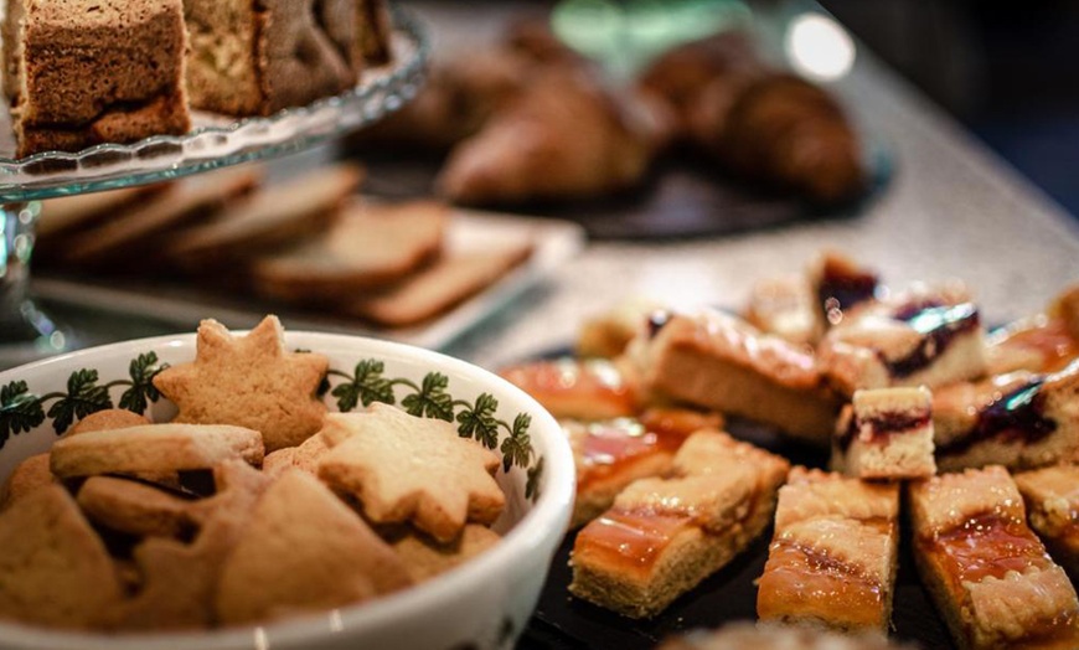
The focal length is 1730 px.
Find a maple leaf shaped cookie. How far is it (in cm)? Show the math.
Location: (411, 470)
Endpoints: (324, 436), (502, 505)
Span in pixels = sqrt((502 - 324)^2 + (505 - 436)^2) = 191 px
Physical span ≈ 5.9 cm
Distance = focal length * physical span / span in pixels = 1730 * 5.9 / 191 = 53.4 cm
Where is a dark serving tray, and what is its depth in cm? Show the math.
Location: (655, 201)
Endpoints: (365, 186), (874, 197)
Span in pixels = sqrt((874 - 365)^2 + (197 - 186)^2) = 509 px
Physical span ≈ 27.8 cm
Distance = focal length * physical span / span in pixels = 1730 * 27.8 / 509 = 94.5 cm
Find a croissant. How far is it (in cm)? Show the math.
Location: (556, 144)
Endpoints: (439, 176), (662, 117)
Span in pixels = sqrt((662 - 439)^2 + (176 - 117)^2) = 231 px
Physical span ≈ 12.6 cm
Distance = focal length * physical span / span in pixels = 1730 * 12.6 / 231 = 94.4 cm
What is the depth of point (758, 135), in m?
0.966
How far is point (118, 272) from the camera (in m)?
0.828
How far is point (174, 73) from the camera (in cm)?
60.5
